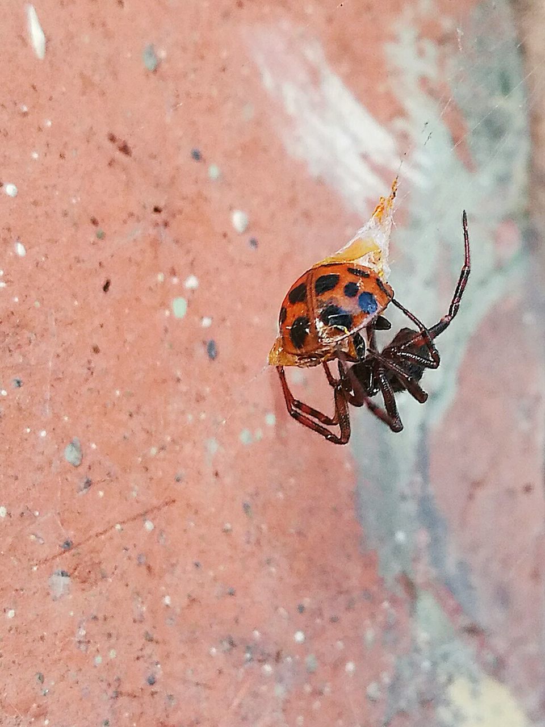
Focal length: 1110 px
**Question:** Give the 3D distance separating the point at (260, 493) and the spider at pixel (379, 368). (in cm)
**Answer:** 1.0

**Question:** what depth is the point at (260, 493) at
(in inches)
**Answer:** 2.5

